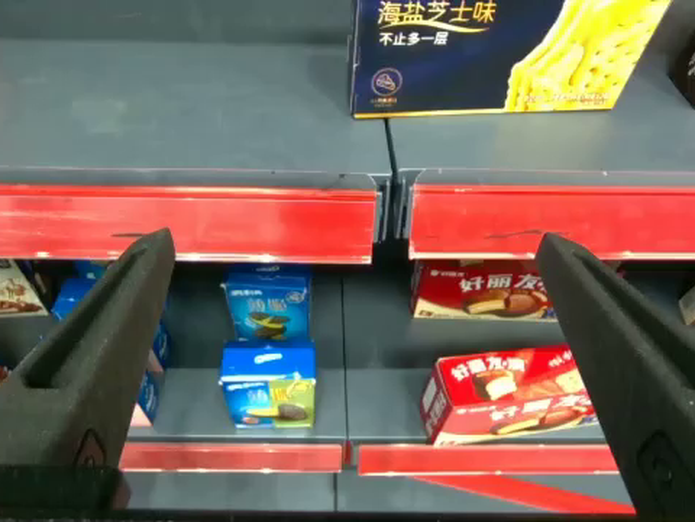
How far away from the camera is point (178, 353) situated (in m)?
0.608

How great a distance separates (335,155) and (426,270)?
365 mm

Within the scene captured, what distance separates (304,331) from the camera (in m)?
0.586

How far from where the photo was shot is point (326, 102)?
0.280 m

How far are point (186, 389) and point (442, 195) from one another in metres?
0.456

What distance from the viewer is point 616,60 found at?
0.259 metres

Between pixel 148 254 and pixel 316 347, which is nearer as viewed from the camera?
pixel 148 254

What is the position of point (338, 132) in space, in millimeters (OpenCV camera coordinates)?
(-5, -71, 262)

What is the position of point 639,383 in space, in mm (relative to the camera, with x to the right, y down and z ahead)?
(51, 21, 85)

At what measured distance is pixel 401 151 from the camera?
25.3 cm

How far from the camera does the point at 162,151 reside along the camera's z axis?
0.803 feet

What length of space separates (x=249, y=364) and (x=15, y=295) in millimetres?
359

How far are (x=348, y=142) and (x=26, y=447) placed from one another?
21.8 cm

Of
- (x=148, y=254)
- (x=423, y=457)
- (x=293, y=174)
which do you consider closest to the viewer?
(x=148, y=254)

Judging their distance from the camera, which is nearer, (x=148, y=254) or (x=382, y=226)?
(x=148, y=254)

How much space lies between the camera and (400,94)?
26.2cm

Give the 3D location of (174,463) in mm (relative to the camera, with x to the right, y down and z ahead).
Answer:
(-201, 235, 544)

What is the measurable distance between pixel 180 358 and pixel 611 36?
1.820 feet

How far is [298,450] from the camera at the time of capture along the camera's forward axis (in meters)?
0.551

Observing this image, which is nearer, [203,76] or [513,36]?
[513,36]

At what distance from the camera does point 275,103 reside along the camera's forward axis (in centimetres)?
27.7

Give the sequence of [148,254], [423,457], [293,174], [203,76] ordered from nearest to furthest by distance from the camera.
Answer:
[148,254], [293,174], [203,76], [423,457]
